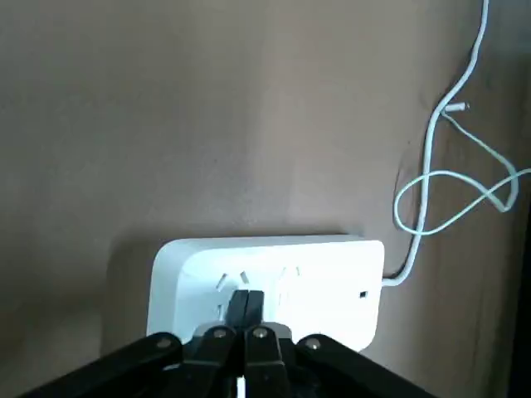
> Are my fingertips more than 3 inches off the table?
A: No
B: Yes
A
